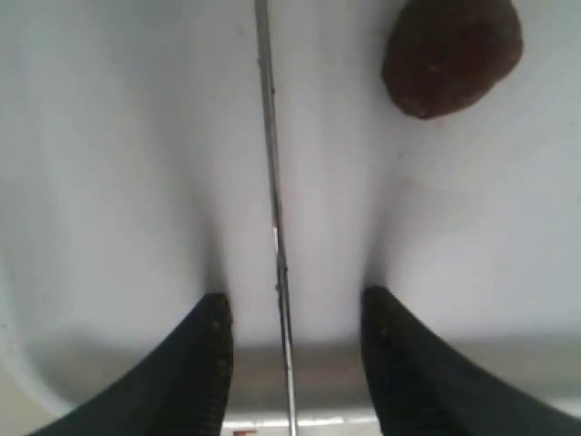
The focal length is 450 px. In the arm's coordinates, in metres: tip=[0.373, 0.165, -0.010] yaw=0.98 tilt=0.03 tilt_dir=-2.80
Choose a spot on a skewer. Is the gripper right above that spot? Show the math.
Skewer: at (276, 219)
Going straight down, the gripper lands at: (294, 310)
Error right in the image ≈ -0.005 m
Error up in the image ≈ 0.028 m
Image right, in the arm's axes = (cos(yaw), sin(yaw)) = (cos(0.98), sin(0.98)) = (0.557, 0.830)
Image up, in the arm's axes = (-sin(yaw), cos(yaw)) = (-0.830, 0.557)
Move = error right × image right + error up × image up = -0.005 × (0.557, 0.830) + 0.028 × (-0.830, 0.557) = (-0.026, 0.011) m
Goal = tip + move = (0.373, 0.165) + (-0.026, 0.011) = (0.347, 0.176) m
Distance to move = √((-0.026)² + 0.011²) = 0.028 m
Lined up (within 0.02 m)? 0.028 ≥ 0.02, so no
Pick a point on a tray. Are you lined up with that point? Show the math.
Tray: at (110, 136)
Going straight down, the gripper lands at: (294, 310)
Error right in the image ≈ -0.048 m
Error up in the image ≈ 0.048 m
Image right, in the arm's axes = (cos(yaw), sin(yaw)) = (cos(0.98), sin(0.98)) = (0.557, 0.830)
Image up, in the arm's axes = (-sin(yaw), cos(yaw)) = (-0.830, 0.557)
Move = error right × image right + error up × image up = -0.048 × (0.557, 0.830) + 0.048 × (-0.830, 0.557) = (-0.067, -0.013) m
Goal = tip + move = (0.373, 0.165) + (-0.067, -0.013) = (0.306, 0.152) m
Distance to move = √((-0.067)² + (-0.013)²) = 0.068 m
Lined up (within 0.02 m)? 0.068 ≥ 0.02, so no
